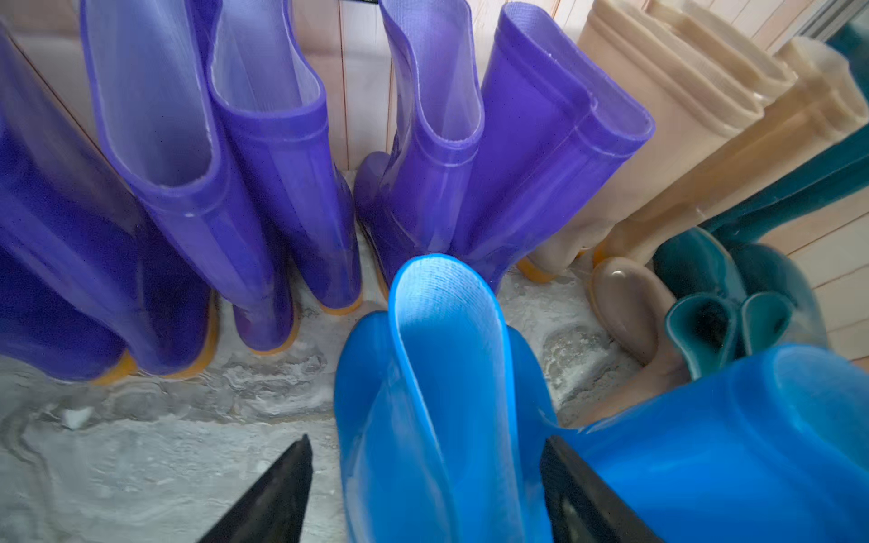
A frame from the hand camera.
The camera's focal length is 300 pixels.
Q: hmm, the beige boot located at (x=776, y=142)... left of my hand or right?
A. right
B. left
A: A
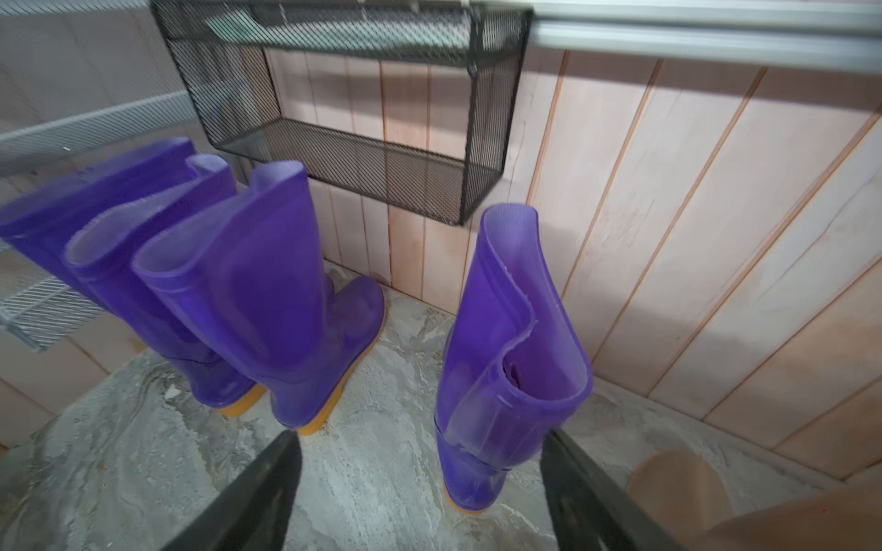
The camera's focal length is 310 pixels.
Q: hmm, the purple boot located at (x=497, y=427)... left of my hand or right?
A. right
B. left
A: A
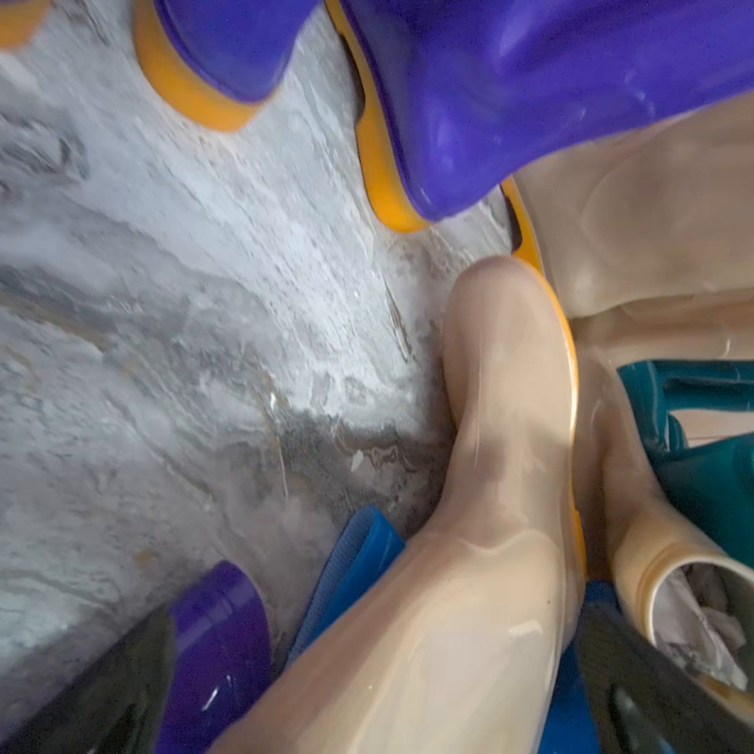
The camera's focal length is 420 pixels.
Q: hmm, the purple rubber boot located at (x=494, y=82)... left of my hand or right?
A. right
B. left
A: A
